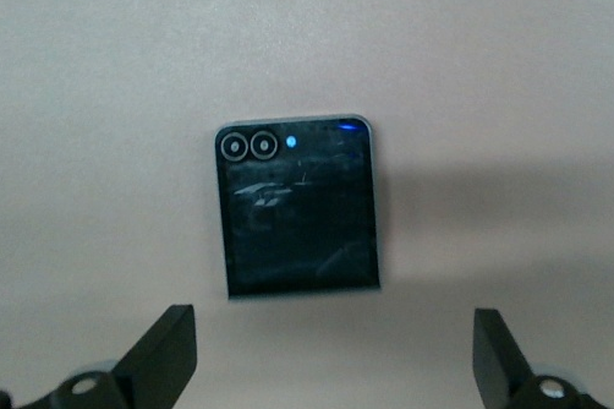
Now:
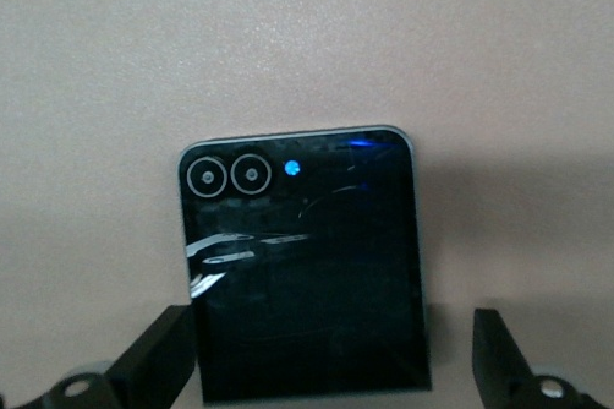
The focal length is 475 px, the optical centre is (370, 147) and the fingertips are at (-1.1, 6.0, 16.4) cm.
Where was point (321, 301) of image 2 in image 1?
[309, 232]
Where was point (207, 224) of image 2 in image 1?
[233, 178]
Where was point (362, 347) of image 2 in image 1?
[335, 263]
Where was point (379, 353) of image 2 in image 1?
[346, 267]
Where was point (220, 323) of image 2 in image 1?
[241, 246]
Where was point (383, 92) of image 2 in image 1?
[353, 92]
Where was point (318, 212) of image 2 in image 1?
[308, 173]
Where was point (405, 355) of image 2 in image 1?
[364, 267]
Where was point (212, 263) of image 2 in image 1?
[236, 205]
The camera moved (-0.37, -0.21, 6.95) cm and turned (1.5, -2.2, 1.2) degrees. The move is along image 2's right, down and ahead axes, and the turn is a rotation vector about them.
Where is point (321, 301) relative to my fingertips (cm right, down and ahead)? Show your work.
Match in image 1: (309, 232)
Lens distortion: small
With the camera's turn undone = (309, 232) rotated by (-1.5, 2.2, -1.2) degrees = (329, 246)
Disparity in y = 246 - 301 = -55 px
Pixels from centre = 246 - 147 = 99 px
Depth = (focal length * move down - pixels from centre * move ahead) / disparity = (475 * (-0.21) - 99 * 6.95) / (-55) = (-99.75 - 688.05) / (-55) = -787.8 / (-55) = 14.3 cm
Right of the camera = (x - centre x) * depth / focal length = (321 - 370) * 14.3 / 475 = -1.5 cm
Down from the camera = (y - centre y) * depth / focal length = (301 - 147) * 14.3 / 475 = 4.6 cm
Offset = (right, down, depth) - fingertips = (-1.5, 4.6, 14.3) - (-1.1, 6.0, 16.4) = (-0.4, -1.4, -2.1) cm
If I closed now, would that point be between the fingertips? maybe
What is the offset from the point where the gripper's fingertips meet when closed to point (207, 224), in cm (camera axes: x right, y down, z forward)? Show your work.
Match in image 1: (233, 178)
Lens distortion: small
With the camera's turn undone = (233, 178) rotated by (-1.5, 2.2, -1.2) degrees = (253, 193)
Disparity in x = 253 - 207 = 46 px
Pixels from centre = 253 - 370 = -117 px
Depth = (focal length * move right - pixels from centre * move ahead) / disparity = (475 * (-0.37) - (-117) * 6.95) / 46 = (-175.75 - (-813.15)) / 46 = 637.4 / 46 = 13.9 cm
Right of the camera = (x - centre x) * depth / focal length = (207 - 370) * 13.9 / 475 = -4.8 cm
Down from the camera = (y - centre y) * depth / focal length = (224 - 147) * 13.9 / 475 = 2.3 cm
Offset = (right, down, depth) - fingertips = (-4.8, 2.3, 13.9) - (-1.1, 6.0, 16.4) = (-3.7, -3.7, -2.5) cm
If I closed now, would that point be between the fingertips? no
